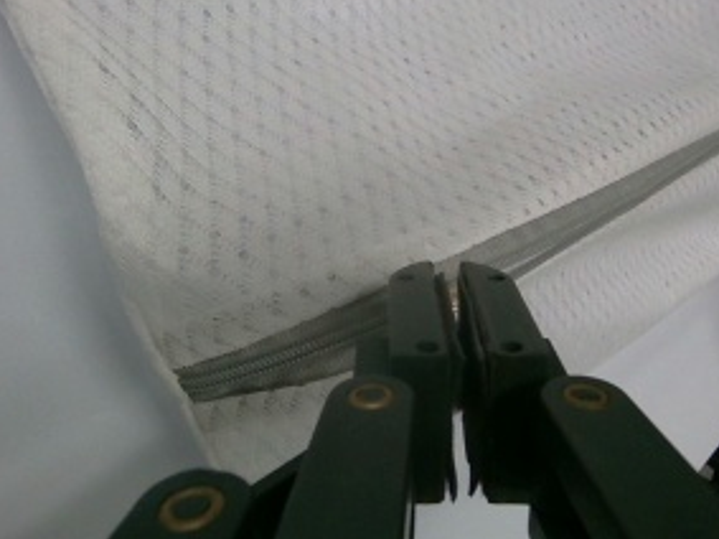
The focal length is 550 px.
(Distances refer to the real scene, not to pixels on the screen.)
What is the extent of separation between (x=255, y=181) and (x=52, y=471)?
79 mm

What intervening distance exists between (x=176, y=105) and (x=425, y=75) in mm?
89

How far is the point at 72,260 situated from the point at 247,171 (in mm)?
45

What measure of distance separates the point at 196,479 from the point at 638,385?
243 mm

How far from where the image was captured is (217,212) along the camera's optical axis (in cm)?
12.1

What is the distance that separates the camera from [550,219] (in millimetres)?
182

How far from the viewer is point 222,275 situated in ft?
0.390

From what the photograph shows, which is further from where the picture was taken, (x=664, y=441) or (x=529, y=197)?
(x=529, y=197)

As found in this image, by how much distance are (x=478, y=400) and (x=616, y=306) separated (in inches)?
5.93

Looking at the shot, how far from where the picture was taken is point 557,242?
18.5 cm

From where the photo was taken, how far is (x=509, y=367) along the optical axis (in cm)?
7.6

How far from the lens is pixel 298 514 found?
53 millimetres

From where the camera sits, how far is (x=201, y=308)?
11.6cm

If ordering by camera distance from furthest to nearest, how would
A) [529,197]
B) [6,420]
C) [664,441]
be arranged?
[529,197] → [6,420] → [664,441]

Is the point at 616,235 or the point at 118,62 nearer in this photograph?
the point at 118,62

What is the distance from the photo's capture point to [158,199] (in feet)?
0.364

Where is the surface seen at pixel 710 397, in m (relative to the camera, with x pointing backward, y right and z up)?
(-0.290, 0.193, -0.071)

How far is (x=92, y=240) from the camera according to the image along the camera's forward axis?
12.2 cm

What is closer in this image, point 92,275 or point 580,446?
point 580,446

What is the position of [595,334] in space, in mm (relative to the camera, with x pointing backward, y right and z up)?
(-199, 88, -24)

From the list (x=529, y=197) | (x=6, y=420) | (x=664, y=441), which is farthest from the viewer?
(x=529, y=197)

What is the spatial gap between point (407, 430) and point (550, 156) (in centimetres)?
14.1

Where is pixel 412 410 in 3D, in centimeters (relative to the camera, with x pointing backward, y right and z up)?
(-6.8, 0.7, -1.8)
